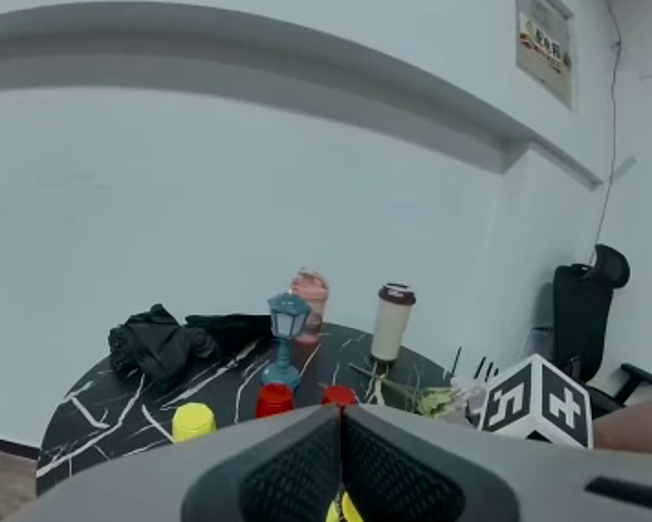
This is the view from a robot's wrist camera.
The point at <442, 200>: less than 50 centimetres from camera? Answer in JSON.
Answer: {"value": false}
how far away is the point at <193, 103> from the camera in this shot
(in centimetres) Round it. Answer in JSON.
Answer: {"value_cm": 64}
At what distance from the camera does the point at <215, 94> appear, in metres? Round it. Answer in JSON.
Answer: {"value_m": 0.65}
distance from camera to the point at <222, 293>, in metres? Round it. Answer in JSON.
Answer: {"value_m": 0.77}
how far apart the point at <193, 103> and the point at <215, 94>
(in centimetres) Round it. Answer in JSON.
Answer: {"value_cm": 6}
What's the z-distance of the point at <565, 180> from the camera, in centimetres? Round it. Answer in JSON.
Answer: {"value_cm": 99}
